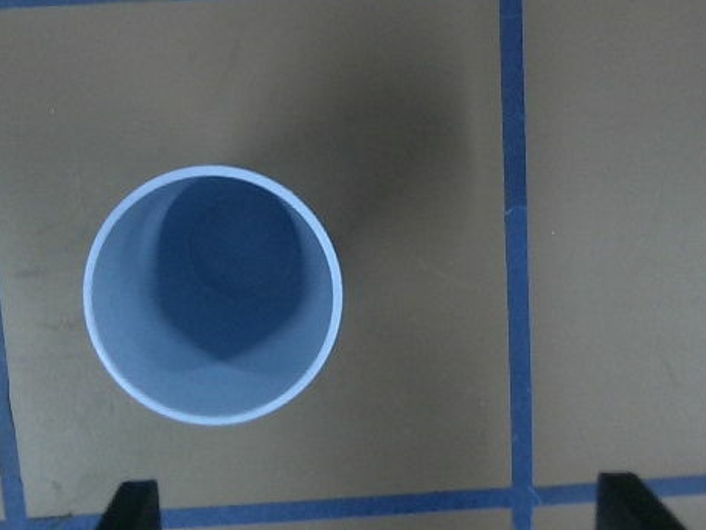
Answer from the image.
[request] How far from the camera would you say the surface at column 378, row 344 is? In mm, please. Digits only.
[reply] 328
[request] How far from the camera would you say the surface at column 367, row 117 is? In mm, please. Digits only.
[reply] 310
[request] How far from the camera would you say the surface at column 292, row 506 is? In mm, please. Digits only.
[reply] 339
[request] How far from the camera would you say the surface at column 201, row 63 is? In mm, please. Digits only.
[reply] 301
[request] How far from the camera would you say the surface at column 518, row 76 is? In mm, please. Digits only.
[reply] 312
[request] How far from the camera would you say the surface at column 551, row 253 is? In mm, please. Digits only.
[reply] 327
